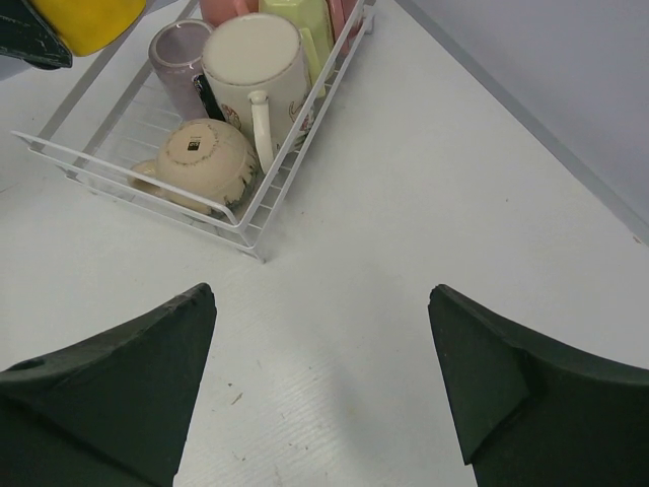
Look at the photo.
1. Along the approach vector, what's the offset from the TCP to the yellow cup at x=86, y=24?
25.9 cm
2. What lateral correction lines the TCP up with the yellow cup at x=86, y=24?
19.4 cm left
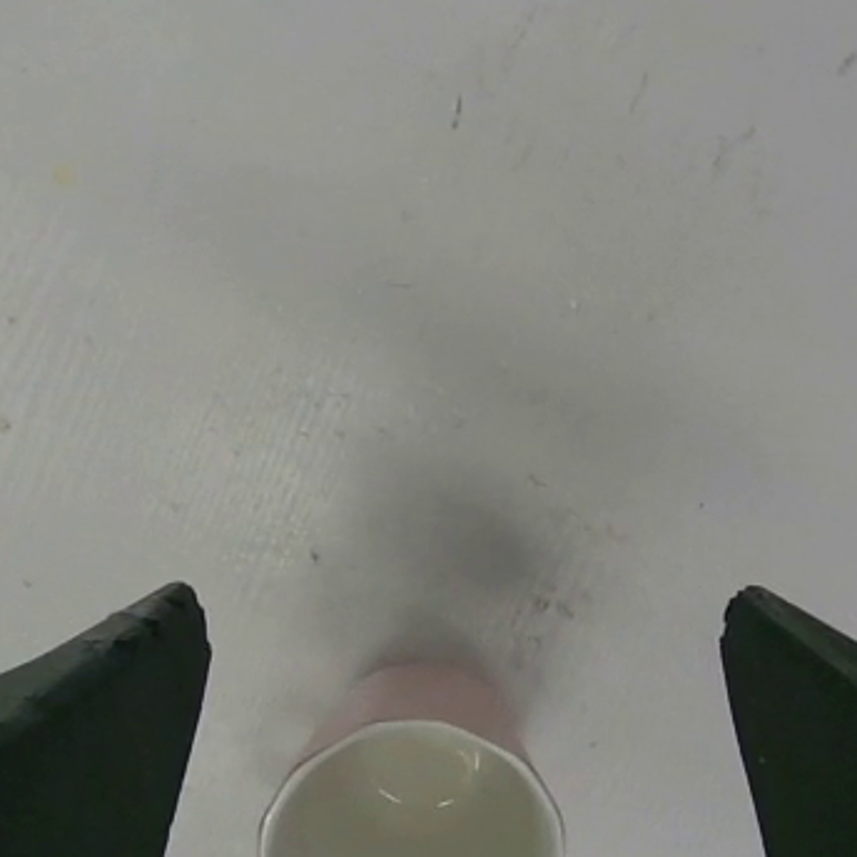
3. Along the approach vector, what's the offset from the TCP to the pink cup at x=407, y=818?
5.2 cm
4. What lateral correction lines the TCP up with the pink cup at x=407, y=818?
2.3 cm left
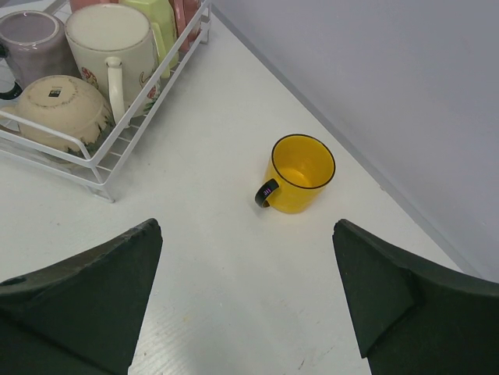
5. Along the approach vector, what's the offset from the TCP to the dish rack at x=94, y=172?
16.5 cm
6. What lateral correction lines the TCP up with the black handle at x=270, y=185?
2.7 cm right
